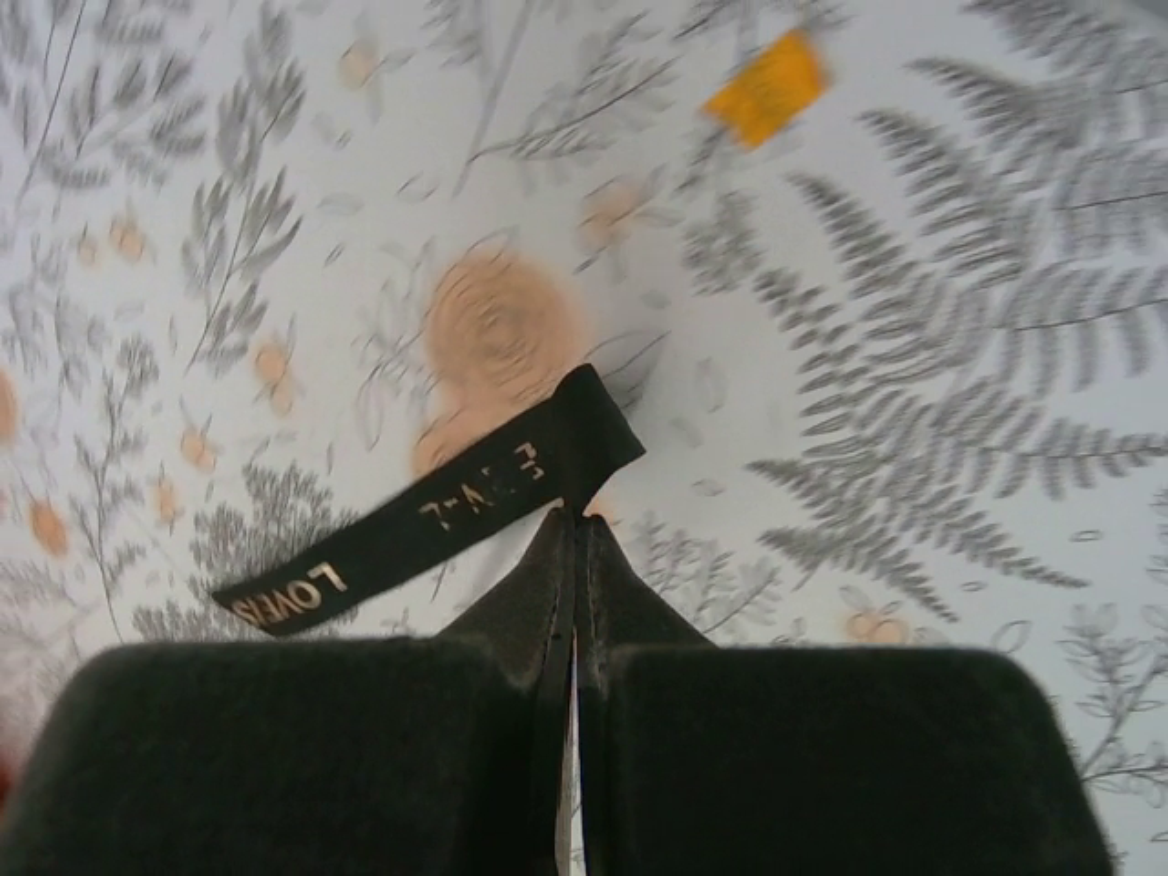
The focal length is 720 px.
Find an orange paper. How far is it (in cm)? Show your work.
Pixel: (780, 83)
Endpoints: (749, 66), (791, 116)
Apparent size = √((791 - 749)² + (116 - 66)²) = 65 px
Actual size ≈ 1.4 cm
Depth = focal length · actual size / apparent size = 720 · 1.4 / 65 = 15.5 cm
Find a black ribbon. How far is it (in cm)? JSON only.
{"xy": [566, 446], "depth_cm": 19.0}
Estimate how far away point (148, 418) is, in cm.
24.2
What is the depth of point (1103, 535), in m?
0.156
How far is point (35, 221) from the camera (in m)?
0.234
